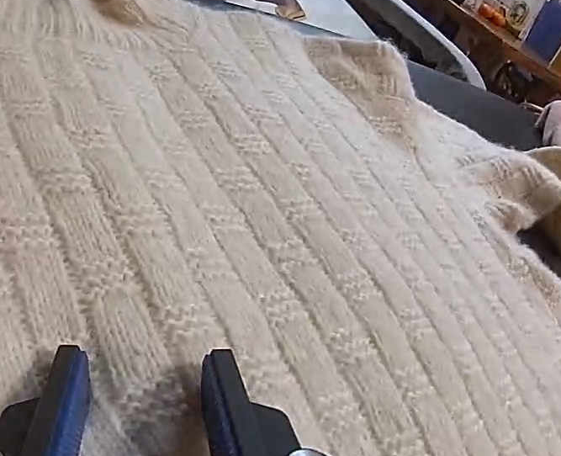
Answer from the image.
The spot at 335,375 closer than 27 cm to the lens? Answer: Yes
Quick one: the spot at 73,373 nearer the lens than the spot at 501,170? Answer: Yes
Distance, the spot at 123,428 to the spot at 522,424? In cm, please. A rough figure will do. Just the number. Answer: 15
